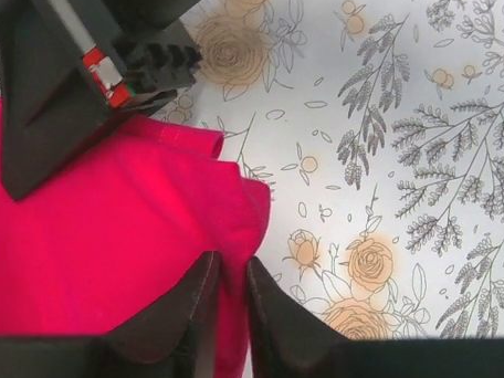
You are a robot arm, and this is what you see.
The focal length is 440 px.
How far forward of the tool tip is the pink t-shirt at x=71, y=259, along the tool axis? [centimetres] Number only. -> 2.6
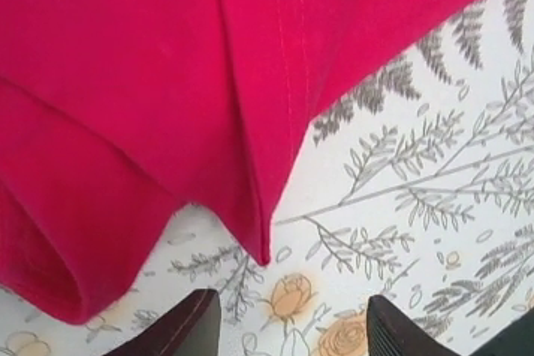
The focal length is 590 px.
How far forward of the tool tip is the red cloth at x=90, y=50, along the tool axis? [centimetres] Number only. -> 4.5
